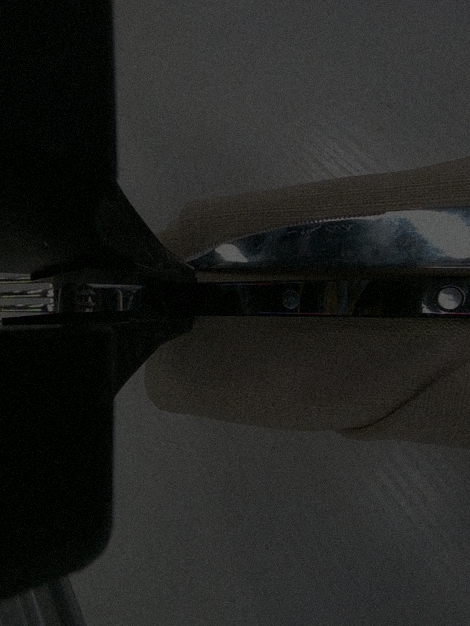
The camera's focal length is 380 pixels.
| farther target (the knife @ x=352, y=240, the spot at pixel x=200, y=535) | The spot at pixel x=200, y=535. |
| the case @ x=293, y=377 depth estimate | 5.0 inches. |
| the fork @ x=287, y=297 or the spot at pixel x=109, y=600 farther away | The spot at pixel x=109, y=600. |
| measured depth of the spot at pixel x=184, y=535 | 6.9 inches. |
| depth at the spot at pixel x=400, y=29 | 5.3 inches. |
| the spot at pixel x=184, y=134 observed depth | 7.4 inches. |
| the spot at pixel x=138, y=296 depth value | 5.3 inches. |
